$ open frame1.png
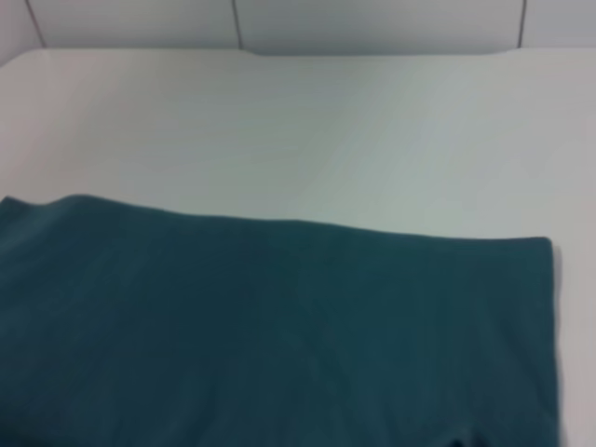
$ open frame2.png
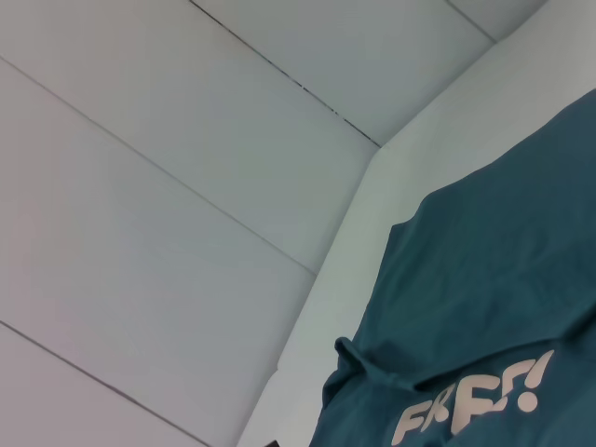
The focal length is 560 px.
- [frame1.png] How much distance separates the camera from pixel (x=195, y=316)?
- 0.426 m
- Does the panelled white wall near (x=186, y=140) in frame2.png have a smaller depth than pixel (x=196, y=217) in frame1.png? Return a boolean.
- False
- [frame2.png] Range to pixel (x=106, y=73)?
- 1.085 m
